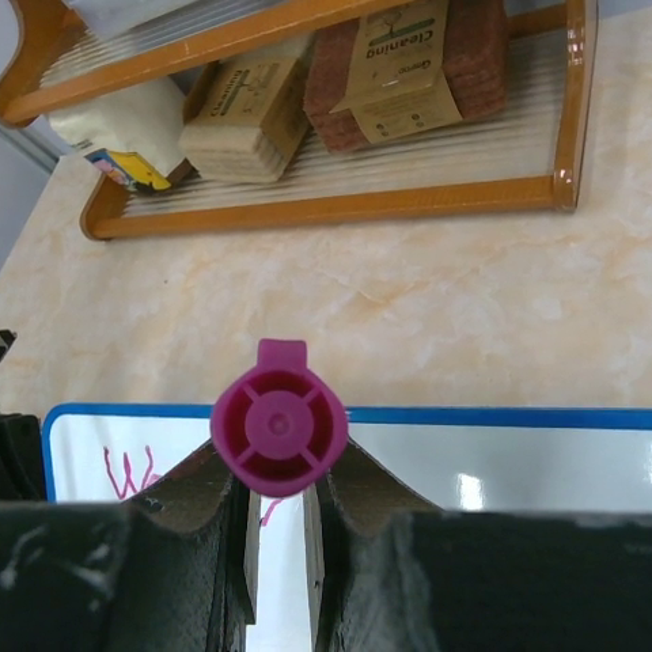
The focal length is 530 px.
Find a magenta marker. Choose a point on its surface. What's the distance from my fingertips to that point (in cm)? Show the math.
Where the fingertips would meet: pixel (286, 403), depth ≈ 14.9 cm
Magenta marker: pixel (277, 424), depth ≈ 7.5 cm
Forward = object depth − fingertip depth = 7.5 − 14.9 = -7.4 cm
Right of the fingertips ≈ 0.1 cm
Down from the fingertips ≈ -0.7 cm
Total distance = √(forward² + right² + down²) = √((-7.4)² + 0.1² + (-0.7)²) = 7.4 cm
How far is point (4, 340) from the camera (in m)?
0.321
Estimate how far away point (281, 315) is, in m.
0.431
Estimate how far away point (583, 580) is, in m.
0.032
